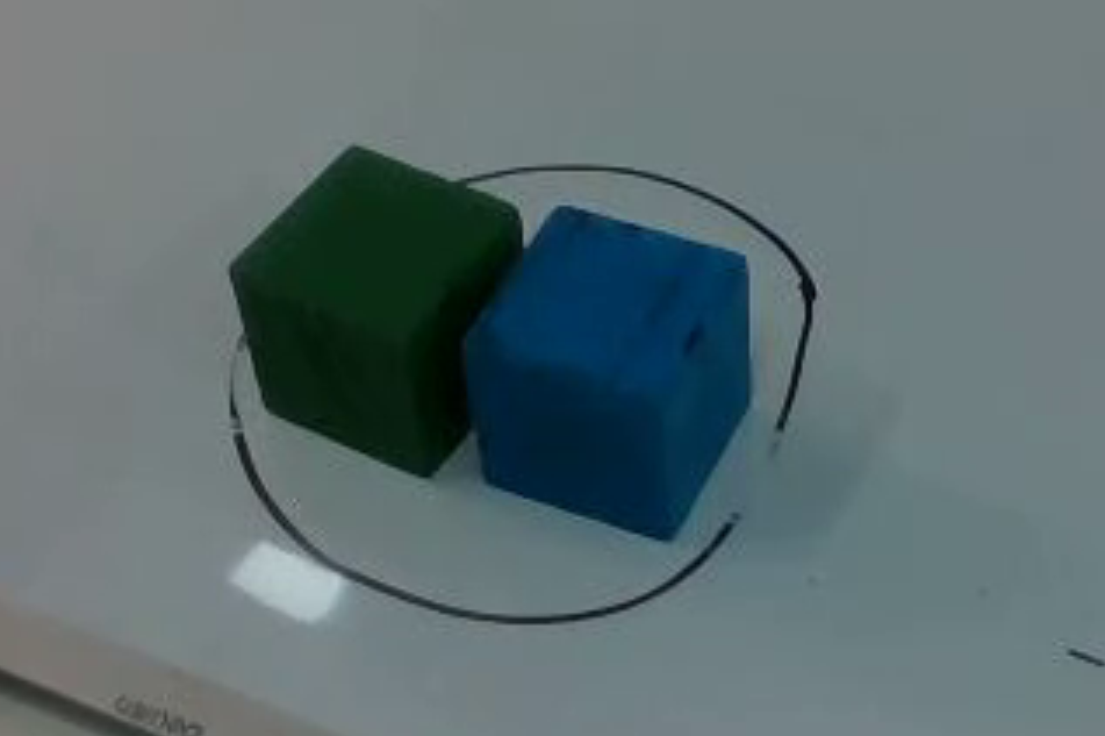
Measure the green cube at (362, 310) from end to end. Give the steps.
Actual size ≈ 6.6 cm
Edges: (319, 431), (414, 169)
Size in the image = sqrt((414 - 319)^2 + (431 - 169)^2) = 279 px
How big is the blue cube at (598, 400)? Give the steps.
Actual size ≈ 6.5 cm
Edges: (565, 506), (651, 233)
Size in the image = sqrt((651 - 565)^2 + (506 - 233)^2) = 286 px
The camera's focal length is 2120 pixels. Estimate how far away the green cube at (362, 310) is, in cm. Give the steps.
Distance from the camera = focal length * actual size / size in the image = 2120 * 6.6 / 279 = 50.2 cm
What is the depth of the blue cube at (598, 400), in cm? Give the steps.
Distance from the camera = focal length * actual size / size in the image = 2120 * 6.5 / 286 = 48.2 cm
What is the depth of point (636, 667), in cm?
47.0
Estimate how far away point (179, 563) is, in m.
0.493
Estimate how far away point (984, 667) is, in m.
0.468
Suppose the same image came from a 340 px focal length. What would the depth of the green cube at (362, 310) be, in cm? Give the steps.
Distance from the camera = focal length * actual size / size in the image = 340 * 6.6 / 279 = 8.0 cm
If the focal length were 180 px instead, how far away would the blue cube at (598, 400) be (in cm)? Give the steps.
Distance from the camera = focal length * actual size / size in the image = 180 * 6.5 / 286 = 4.1 cm
